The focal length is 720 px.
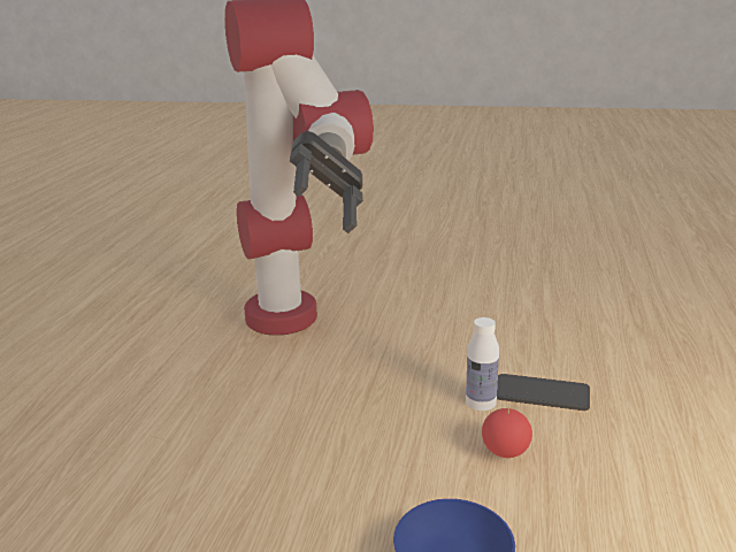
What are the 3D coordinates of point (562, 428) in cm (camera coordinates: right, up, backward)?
(27.9, -21.8, -103.6)

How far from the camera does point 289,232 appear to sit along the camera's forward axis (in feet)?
4.11

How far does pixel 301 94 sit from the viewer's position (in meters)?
1.11

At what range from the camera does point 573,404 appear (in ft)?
3.53

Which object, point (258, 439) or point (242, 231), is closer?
point (258, 439)

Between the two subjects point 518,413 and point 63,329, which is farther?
point 63,329

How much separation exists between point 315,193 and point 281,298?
822mm

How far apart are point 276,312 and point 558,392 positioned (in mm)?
516

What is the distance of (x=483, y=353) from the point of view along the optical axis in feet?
3.42

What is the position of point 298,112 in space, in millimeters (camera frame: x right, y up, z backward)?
(-109, 256, -1131)

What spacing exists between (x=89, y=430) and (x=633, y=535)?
0.75 meters

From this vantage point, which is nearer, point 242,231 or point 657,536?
point 657,536

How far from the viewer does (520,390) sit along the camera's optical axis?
1.11 metres

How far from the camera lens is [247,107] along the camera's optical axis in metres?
1.15

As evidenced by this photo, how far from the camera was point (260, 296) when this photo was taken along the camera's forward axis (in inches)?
52.06

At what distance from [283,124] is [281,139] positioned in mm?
25

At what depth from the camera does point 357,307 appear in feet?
4.61
